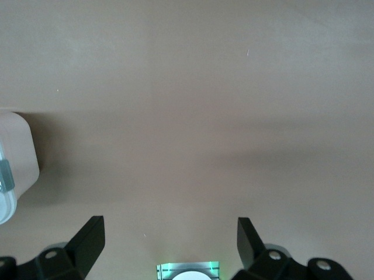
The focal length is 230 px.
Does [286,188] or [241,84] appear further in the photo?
[286,188]

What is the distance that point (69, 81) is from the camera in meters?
0.532

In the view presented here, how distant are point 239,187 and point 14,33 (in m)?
0.658

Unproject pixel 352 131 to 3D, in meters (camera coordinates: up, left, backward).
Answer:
(0.026, -0.436, -0.595)

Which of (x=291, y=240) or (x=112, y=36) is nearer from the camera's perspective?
(x=112, y=36)

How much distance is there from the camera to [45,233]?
0.648 meters

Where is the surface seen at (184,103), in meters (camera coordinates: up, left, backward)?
(0.093, 0.010, -0.557)

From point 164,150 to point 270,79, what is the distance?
319mm

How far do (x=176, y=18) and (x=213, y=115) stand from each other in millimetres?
239

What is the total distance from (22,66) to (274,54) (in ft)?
1.935

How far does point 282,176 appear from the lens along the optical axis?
625 millimetres

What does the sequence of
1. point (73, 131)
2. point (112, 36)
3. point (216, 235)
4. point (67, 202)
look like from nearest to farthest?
point (112, 36), point (73, 131), point (67, 202), point (216, 235)

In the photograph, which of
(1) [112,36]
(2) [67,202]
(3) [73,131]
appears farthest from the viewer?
(2) [67,202]

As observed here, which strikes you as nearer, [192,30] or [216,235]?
[192,30]

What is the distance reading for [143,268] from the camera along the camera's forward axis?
69.9 centimetres

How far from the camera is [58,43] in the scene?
1.664 feet

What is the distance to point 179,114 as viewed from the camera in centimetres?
56.4

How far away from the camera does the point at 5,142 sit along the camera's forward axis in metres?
0.451

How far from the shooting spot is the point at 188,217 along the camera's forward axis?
0.651 meters

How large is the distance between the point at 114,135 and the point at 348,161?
63.5 cm

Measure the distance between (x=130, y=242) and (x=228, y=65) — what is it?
22.39 inches

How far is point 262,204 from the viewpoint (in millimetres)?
649

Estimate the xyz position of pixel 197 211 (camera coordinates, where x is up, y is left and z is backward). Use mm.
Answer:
(-202, -25, -647)
